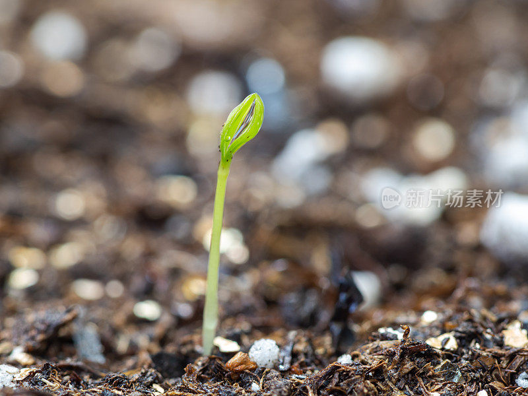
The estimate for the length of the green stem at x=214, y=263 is 2.0 cm.
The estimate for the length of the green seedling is 2.5 cm.
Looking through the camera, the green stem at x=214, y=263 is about 7.2 cm away.
